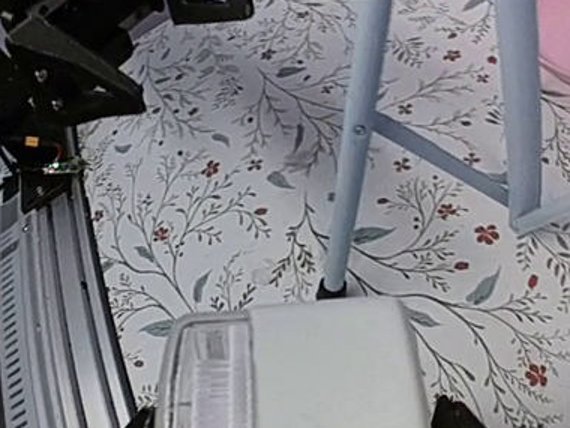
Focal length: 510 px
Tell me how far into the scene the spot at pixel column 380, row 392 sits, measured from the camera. 6.5 centimetres
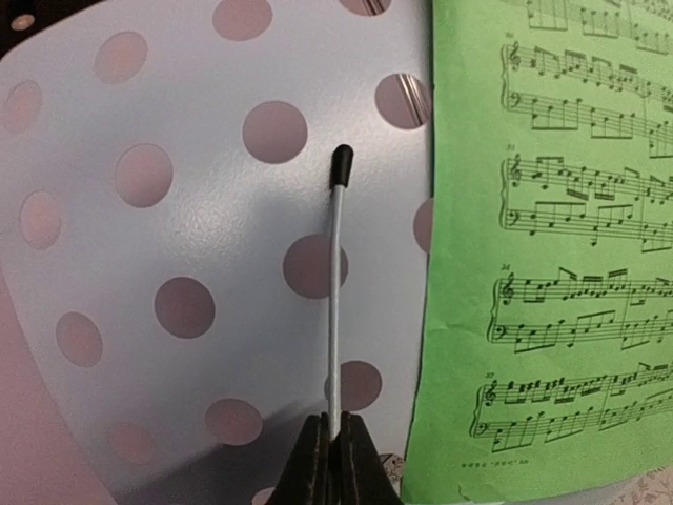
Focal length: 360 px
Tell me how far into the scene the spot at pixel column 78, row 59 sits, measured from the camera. 9.8 centimetres
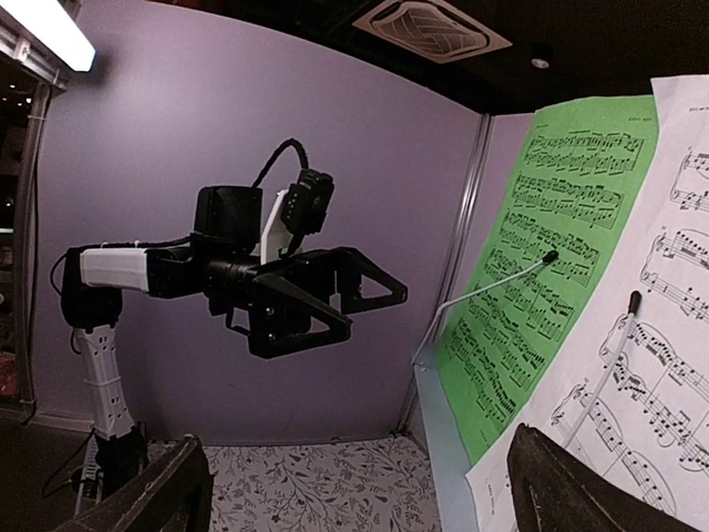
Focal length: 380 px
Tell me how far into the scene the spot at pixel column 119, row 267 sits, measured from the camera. 43.2 centimetres
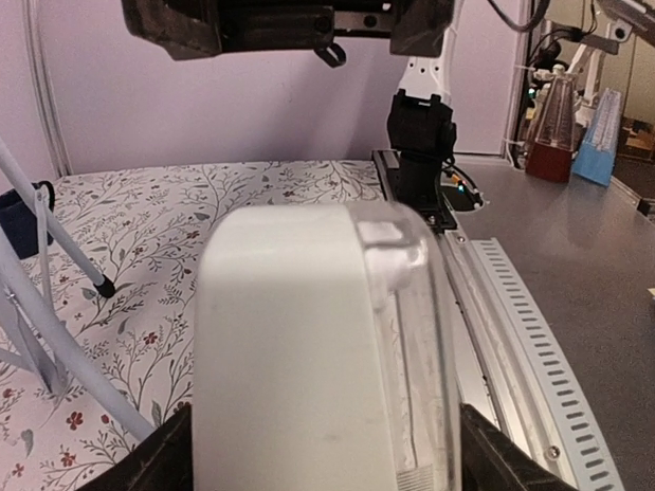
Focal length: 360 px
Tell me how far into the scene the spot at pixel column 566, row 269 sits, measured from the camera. 37.0 centimetres
